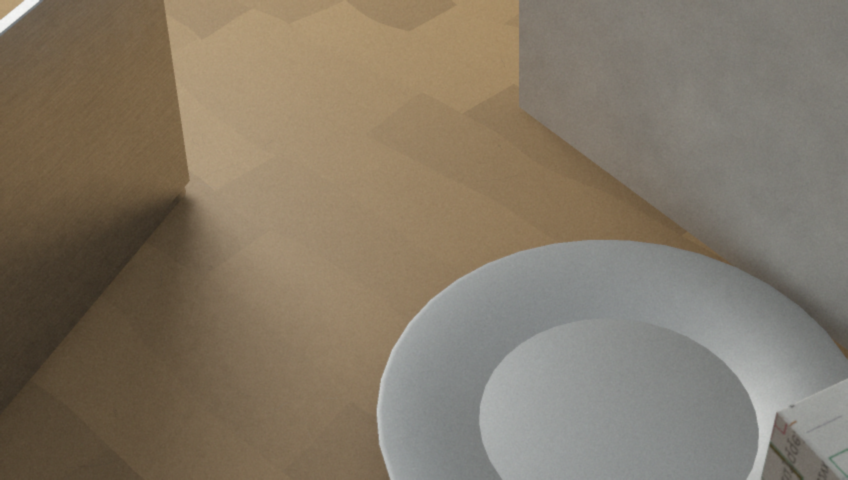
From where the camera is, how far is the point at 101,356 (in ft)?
2.23

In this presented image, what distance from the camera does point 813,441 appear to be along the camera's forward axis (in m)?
0.35

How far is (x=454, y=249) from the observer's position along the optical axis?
0.73 metres

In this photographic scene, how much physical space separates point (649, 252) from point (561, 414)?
0.13 m

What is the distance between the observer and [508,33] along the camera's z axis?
0.92 metres

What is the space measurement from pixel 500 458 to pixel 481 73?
0.37 metres

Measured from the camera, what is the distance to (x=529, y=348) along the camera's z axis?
26.07 inches

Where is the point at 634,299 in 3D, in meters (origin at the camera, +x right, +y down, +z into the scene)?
(0.125, 0.035, 0.681)

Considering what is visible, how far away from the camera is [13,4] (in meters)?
1.00

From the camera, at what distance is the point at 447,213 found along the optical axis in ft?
2.50

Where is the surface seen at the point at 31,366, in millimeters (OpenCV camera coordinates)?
(-228, 73, 665)

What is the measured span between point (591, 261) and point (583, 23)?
0.16 m

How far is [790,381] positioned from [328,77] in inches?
17.03

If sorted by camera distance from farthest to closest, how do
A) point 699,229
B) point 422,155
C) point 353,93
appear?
point 353,93, point 422,155, point 699,229

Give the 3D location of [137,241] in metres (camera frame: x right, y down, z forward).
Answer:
(-0.186, 0.001, 0.743)

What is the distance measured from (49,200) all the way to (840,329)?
0.45 meters

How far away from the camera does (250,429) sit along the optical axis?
2.079 ft

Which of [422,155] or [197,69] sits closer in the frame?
[422,155]

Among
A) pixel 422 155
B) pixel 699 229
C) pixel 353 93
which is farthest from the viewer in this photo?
pixel 353 93

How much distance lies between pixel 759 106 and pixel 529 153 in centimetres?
20.7

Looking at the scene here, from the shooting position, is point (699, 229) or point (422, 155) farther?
point (422, 155)

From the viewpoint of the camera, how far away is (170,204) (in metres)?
0.77
